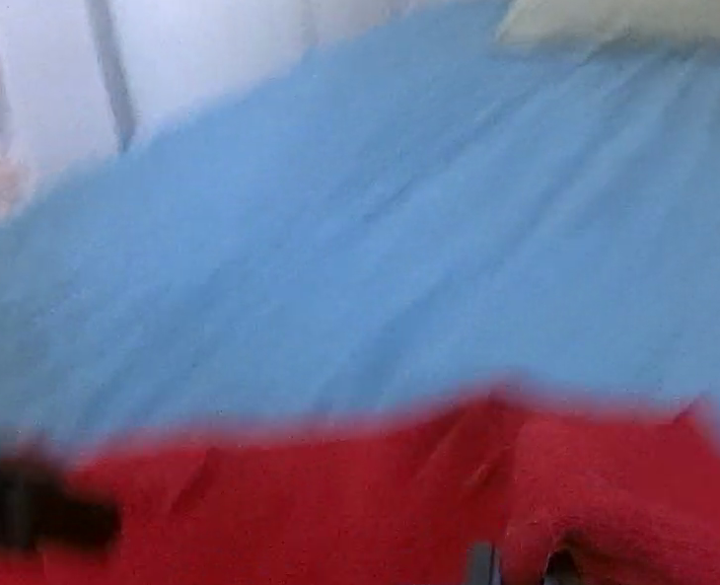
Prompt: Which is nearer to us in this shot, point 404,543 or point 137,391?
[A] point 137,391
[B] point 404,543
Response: [B] point 404,543

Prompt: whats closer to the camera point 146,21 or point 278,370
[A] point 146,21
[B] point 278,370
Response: [B] point 278,370

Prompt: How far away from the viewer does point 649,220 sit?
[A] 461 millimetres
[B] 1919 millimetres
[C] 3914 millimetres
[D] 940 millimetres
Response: [A] 461 millimetres

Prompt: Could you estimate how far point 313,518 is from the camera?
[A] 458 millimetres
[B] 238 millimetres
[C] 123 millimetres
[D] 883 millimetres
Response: [B] 238 millimetres

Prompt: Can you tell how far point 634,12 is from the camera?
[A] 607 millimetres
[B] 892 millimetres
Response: [B] 892 millimetres

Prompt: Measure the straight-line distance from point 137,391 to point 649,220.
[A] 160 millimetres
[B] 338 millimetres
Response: [B] 338 millimetres

